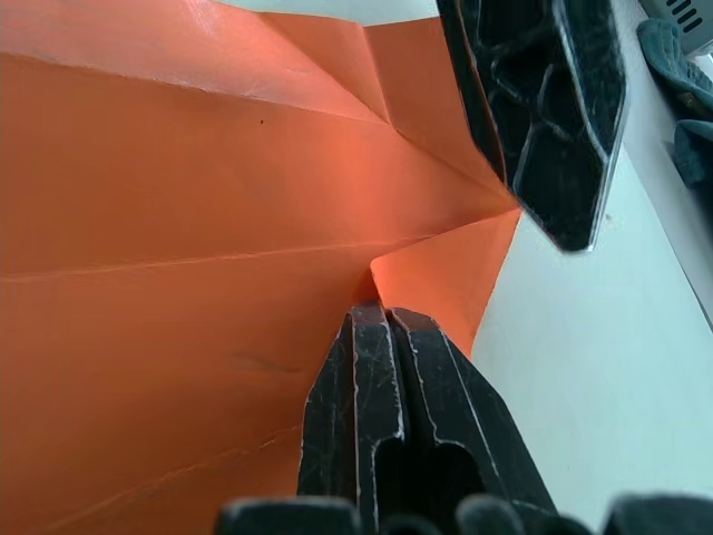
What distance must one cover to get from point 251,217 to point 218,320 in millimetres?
27

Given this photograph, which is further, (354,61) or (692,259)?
(692,259)

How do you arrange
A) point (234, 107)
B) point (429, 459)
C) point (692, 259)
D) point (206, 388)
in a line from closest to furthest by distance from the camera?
1. point (429, 459)
2. point (206, 388)
3. point (234, 107)
4. point (692, 259)

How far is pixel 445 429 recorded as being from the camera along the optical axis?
2.33 inches

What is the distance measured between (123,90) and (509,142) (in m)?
0.086

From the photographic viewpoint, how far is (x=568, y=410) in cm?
13.5

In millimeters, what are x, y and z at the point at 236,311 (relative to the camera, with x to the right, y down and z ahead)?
(-26, 10, 94)

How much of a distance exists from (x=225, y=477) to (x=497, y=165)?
0.076m

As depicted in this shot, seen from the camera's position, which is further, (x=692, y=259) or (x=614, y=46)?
(x=692, y=259)

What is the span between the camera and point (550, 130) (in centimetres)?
7.1

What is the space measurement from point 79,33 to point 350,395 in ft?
0.337

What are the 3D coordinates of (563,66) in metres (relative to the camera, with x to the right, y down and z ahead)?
(0.031, -0.030, 0.065)

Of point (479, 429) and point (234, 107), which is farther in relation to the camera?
point (234, 107)

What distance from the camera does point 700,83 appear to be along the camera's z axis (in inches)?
14.03

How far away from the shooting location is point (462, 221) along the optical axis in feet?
0.447

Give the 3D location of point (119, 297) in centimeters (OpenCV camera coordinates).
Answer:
(-4.7, 0.6, 8.5)

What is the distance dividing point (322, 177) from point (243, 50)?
44 mm

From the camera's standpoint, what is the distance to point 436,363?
0.227 feet

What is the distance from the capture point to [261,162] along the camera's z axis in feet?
0.365

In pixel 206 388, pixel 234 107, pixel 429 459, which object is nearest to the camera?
pixel 429 459

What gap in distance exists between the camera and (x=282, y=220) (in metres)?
0.109

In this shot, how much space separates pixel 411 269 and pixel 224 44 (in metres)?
0.082

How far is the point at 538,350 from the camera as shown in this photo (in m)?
0.135
